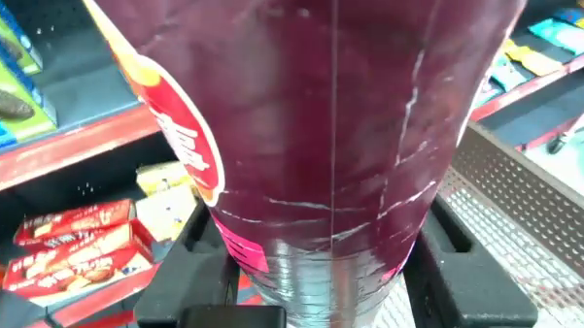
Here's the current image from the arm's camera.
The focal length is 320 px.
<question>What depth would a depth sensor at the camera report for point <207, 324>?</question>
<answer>roughly 6.4 centimeters</answer>
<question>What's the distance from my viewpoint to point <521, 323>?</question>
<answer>roughly 6.3 centimeters</answer>
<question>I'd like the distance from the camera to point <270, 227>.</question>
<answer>roughly 6.4 centimeters</answer>
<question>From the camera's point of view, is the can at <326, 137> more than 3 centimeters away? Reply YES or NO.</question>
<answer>YES</answer>
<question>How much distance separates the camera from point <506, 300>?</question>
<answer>roughly 6.6 centimeters</answer>
